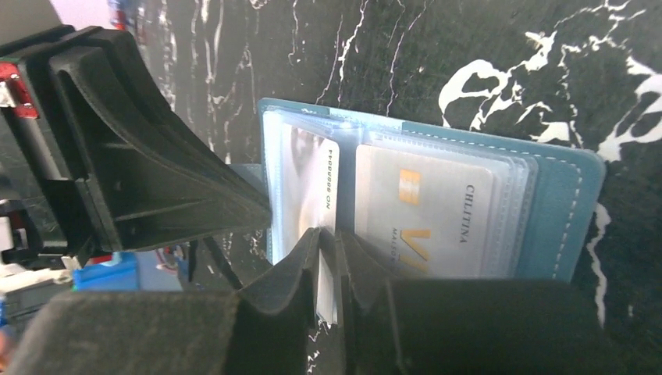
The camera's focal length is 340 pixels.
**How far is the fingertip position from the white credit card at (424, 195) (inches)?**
2.1 inches

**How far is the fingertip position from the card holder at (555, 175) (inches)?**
3.5 inches

